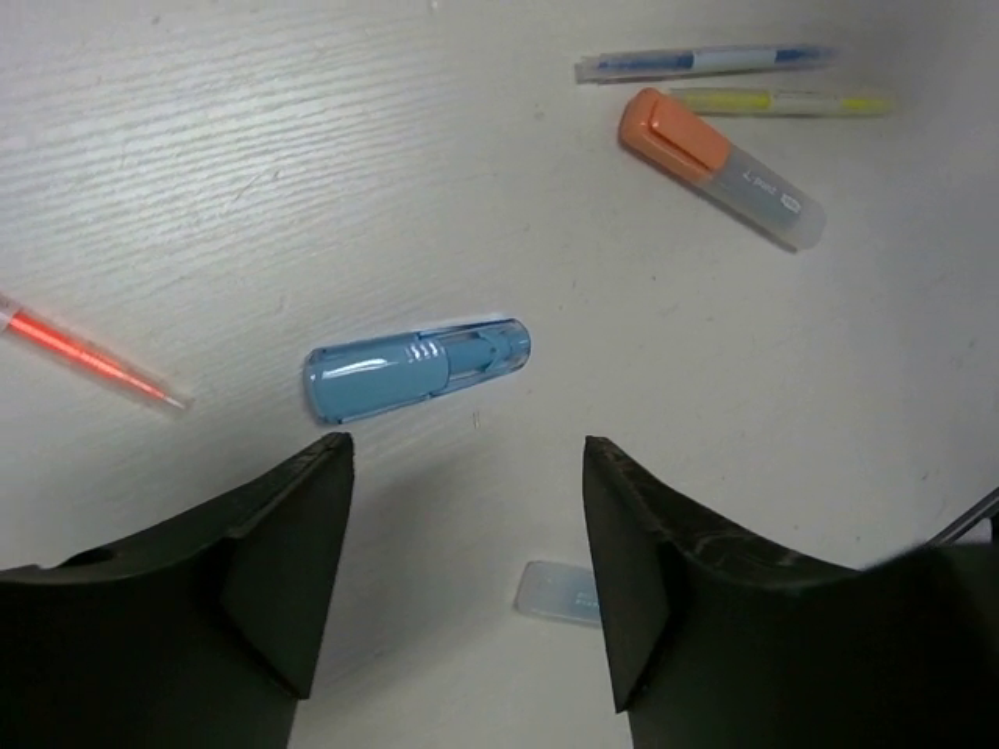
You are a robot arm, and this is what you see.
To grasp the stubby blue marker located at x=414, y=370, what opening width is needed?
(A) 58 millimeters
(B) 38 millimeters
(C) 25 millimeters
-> C
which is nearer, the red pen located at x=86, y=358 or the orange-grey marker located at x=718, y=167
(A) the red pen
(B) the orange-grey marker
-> A
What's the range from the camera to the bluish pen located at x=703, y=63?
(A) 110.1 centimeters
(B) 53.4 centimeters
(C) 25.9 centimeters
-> C
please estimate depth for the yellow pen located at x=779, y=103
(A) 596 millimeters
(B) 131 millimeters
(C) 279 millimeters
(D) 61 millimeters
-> C
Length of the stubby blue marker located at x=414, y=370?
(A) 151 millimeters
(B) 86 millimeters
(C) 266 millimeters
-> B
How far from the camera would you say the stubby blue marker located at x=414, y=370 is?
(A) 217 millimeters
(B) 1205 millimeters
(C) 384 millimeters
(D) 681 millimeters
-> A
